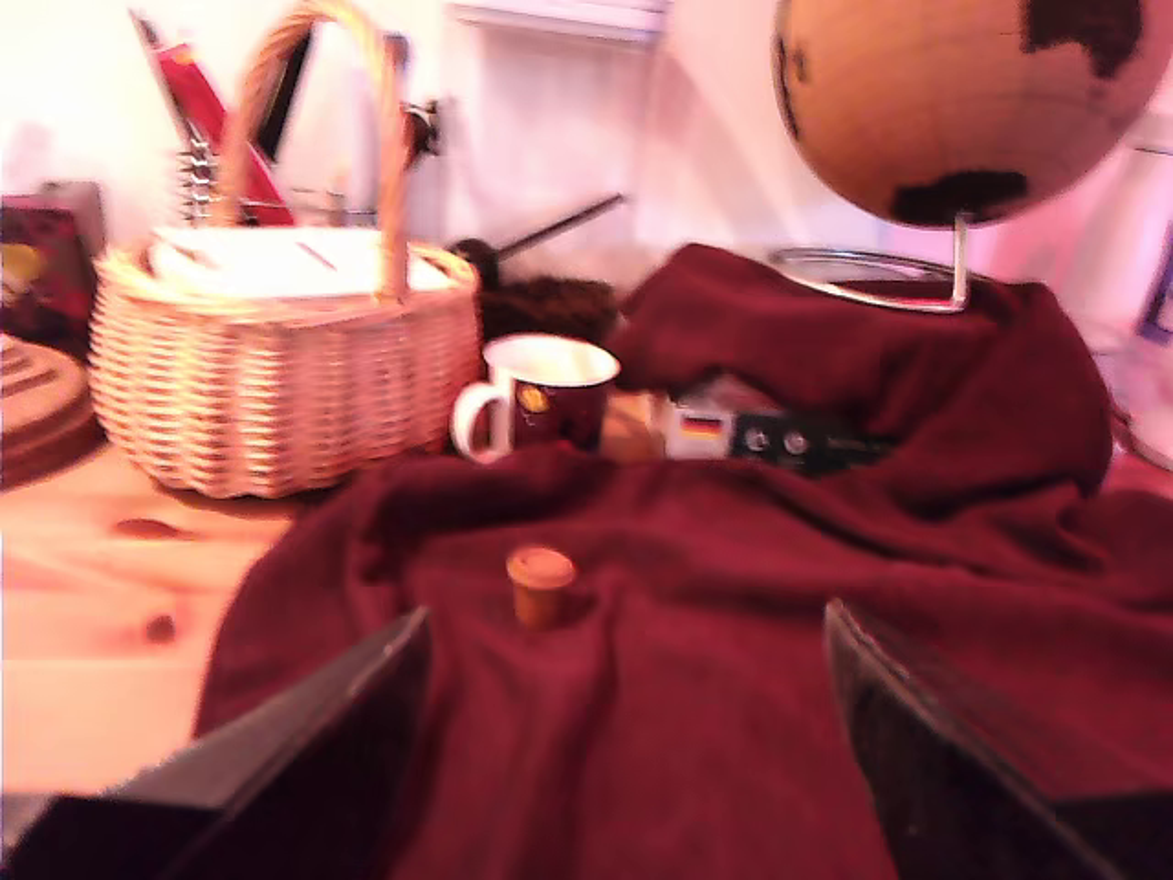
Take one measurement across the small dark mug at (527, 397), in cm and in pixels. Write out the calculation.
Physical size ≈ 9.1 cm
Edge pixels: (459, 397), (607, 397)
Apparent size = 607 − 459 = 148 px
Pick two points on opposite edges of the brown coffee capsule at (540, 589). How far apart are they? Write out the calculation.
Physical size ≈ 3.8 cm
Edge pixels: (540, 547), (540, 629)
Apparent size = 629 − 547 = 82 px
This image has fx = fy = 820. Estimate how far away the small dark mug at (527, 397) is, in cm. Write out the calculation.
Depth = focal length × physical size ÷ apparent size = 820 × 9.1 ÷ 148 = 50.4 cm
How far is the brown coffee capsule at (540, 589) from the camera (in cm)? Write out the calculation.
Depth = focal length × physical size ÷ apparent size = 820 × 3.8 ÷ 82 = 38.0 cm
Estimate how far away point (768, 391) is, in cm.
51.6
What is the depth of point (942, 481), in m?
0.510
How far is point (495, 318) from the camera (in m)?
0.637
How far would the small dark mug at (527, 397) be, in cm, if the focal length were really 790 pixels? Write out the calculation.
Depth = focal length × physical size ÷ apparent size = 790 × 9.1 ÷ 148 = 48.6 cm
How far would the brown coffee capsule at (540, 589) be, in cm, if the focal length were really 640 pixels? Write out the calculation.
Depth = focal length × physical size ÷ apparent size = 640 × 3.8 ÷ 82 = 29.7 cm
